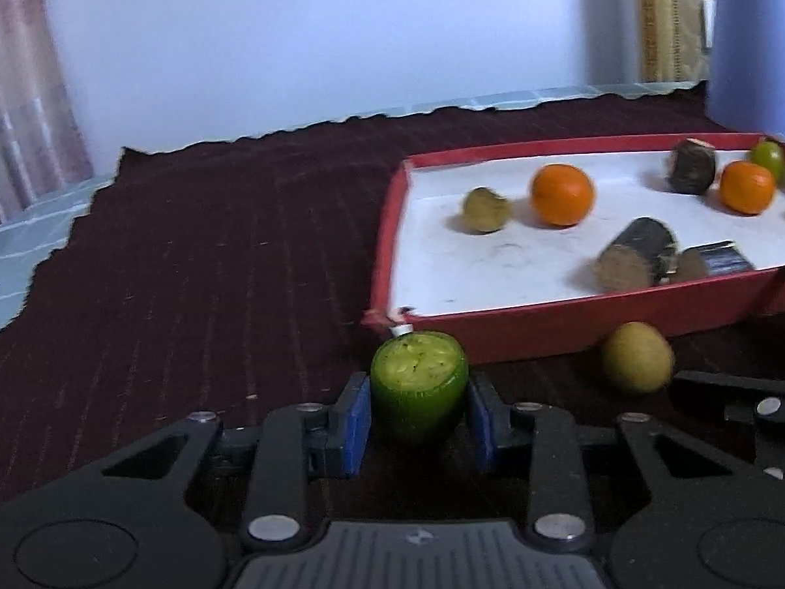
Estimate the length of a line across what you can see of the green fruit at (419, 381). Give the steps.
Actual size ≈ 3.6 cm
Edges: (419, 332), (419, 443)
Size in the image = 443 - 332 = 111 px
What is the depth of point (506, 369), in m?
0.205
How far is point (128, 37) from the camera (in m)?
0.812
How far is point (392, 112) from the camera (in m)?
0.639
